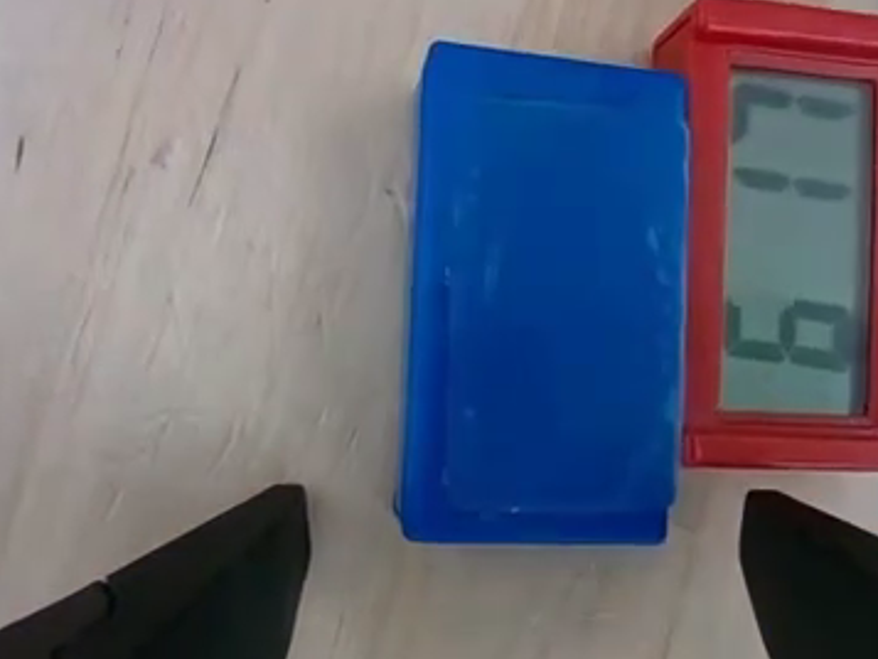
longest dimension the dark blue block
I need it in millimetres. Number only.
58
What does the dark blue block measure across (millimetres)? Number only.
33
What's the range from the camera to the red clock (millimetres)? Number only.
106
